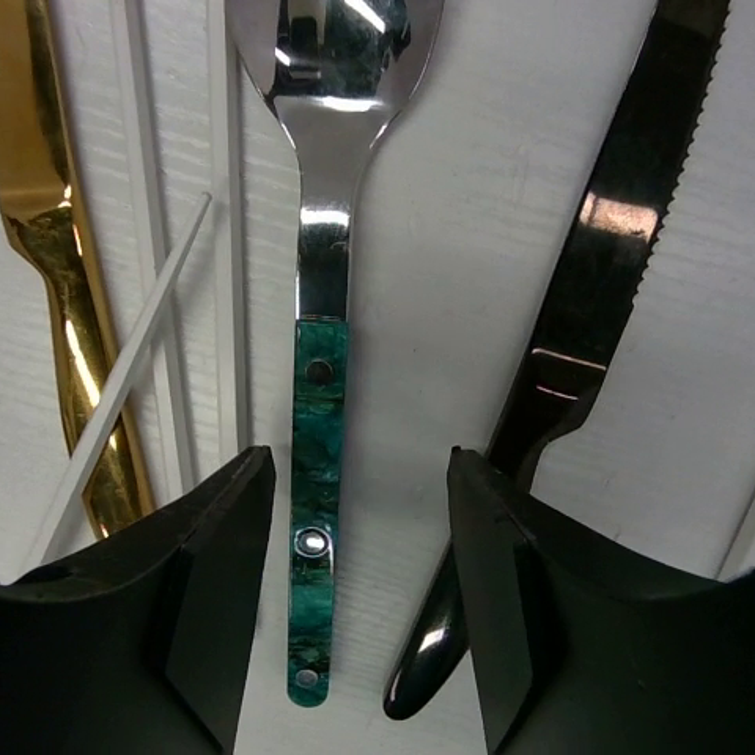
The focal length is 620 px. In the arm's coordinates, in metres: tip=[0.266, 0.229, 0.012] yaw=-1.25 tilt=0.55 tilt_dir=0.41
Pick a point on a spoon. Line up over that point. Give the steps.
Spoon: at (337, 66)
Where the gripper would land: (360, 447)
Gap right in the image ~ -0.004 m
Gap up in the image ~ 0.088 m
Image right, in the arm's axes = (cos(yaw), sin(yaw)) = (cos(-1.25), sin(-1.25)) = (0.315, -0.949)
Image up, in the arm's axes = (-sin(yaw), cos(yaw)) = (0.949, 0.315)
Move = gap right * image right + gap up * image up = -0.004 * (0.315, -0.949) + 0.088 * (0.949, 0.315) = (0.082, 0.032) m
Goal = tip + move = (0.266, 0.229) + (0.082, 0.032) = (0.348, 0.261) m
Distance to move = sqrt(0.082**2 + 0.032**2) = 0.088 m
Lined up before moving (within 0.02 m)? 0.088 >= 0.02, so no
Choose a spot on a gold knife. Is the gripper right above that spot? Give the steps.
Gold knife: at (8, 32)
Where the gripper would land: (360, 447)
Gap right in the image ~ -0.073 m
Gap up in the image ~ 0.096 m
Image right, in the arm's axes = (cos(yaw), sin(yaw)) = (cos(-1.25), sin(-1.25)) = (0.315, -0.949)
Image up, in the arm's axes = (-sin(yaw), cos(yaw)) = (0.949, 0.315)
Move = gap right * image right + gap up * image up = -0.073 * (0.315, -0.949) + 0.096 * (0.949, 0.315) = (0.068, 0.100) m
Goal = tip + move = (0.266, 0.229) + (0.068, 0.100) = (0.334, 0.329) m
Distance to move = sqrt(0.068**2 + 0.100**2) = 0.121 m
Lined up (within 0.02 m)? 0.121 >= 0.02, so no
